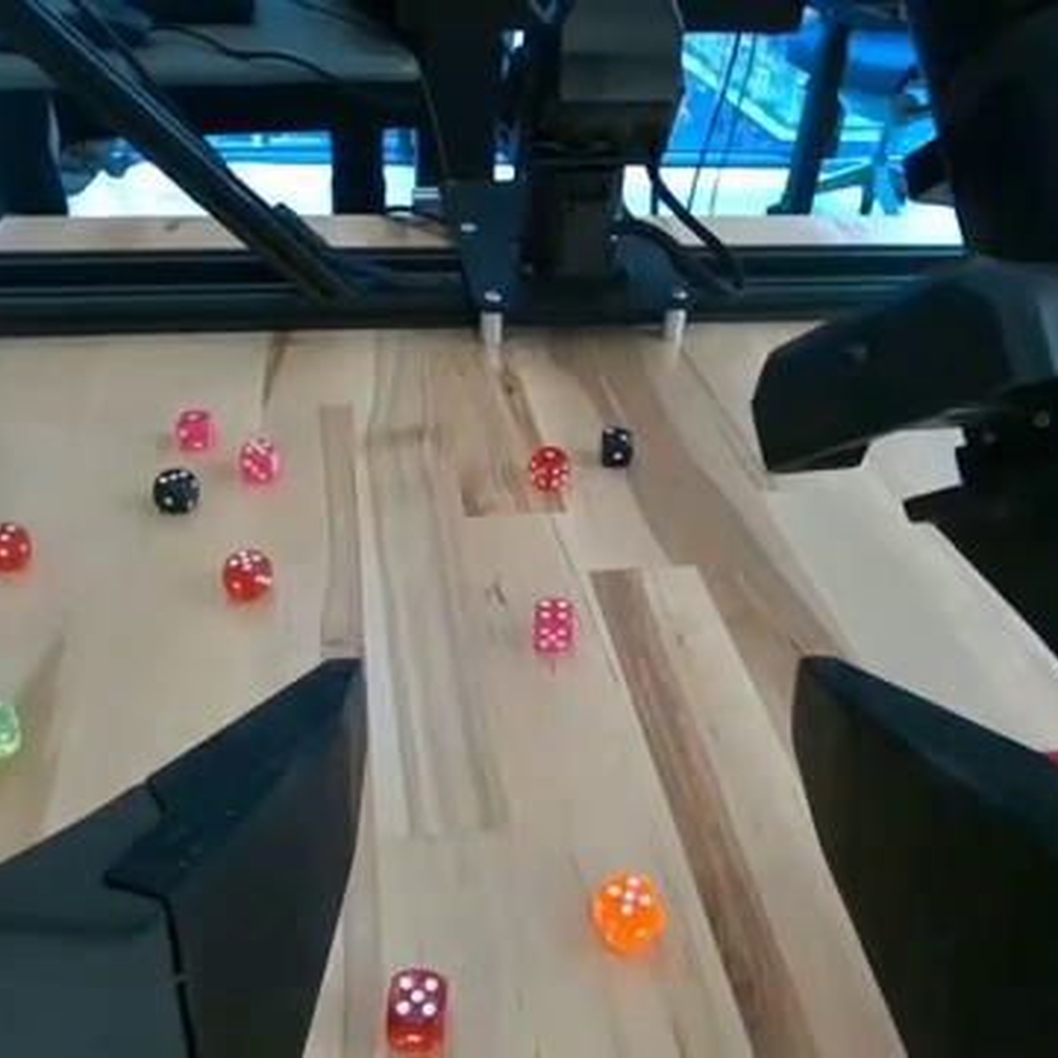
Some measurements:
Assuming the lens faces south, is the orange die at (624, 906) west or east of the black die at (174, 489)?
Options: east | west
west
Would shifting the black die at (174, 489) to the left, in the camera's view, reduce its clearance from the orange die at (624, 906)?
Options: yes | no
no
